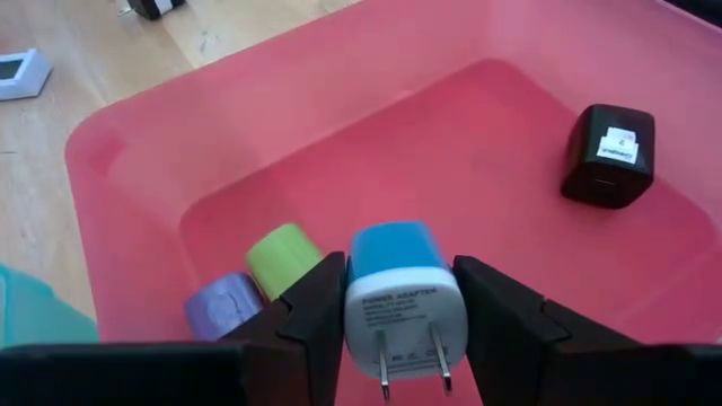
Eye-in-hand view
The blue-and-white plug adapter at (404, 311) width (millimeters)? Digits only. 27
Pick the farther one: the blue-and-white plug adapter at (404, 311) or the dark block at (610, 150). dark block
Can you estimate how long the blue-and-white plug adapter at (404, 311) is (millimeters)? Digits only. 40
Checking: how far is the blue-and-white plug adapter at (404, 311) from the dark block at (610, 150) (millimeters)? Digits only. 138
